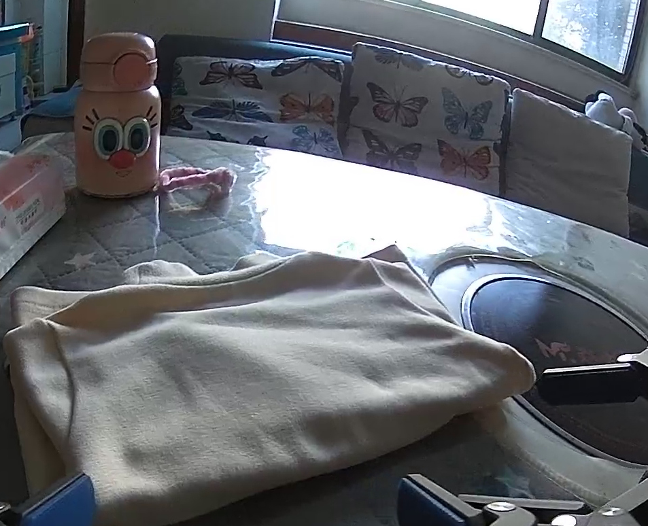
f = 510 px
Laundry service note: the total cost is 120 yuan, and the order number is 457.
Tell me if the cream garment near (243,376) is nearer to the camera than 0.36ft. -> No
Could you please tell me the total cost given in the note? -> 120 yuan
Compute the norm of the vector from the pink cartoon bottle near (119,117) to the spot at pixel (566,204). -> ~6ft
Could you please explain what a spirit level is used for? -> A spirit level is used to check whether a surface is perfectly horizontal or vertical.
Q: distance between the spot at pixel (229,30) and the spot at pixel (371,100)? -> approx 2ft
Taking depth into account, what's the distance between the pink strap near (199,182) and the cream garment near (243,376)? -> About 1ft, straight-line.
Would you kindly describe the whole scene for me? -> A cream piece of fabric lies folded on a shiny, covered table, with a pink bottle bearing a cartoon face behind it. Gripper parts show at the bottom and right edges of the photo. In the background, patterned and plain cushions rest on a seat beneath a bright window.
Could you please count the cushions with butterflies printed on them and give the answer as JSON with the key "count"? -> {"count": 2}
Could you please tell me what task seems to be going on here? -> A robot or hand-held gripper seems to be folding a cream-coloured garment on a table.
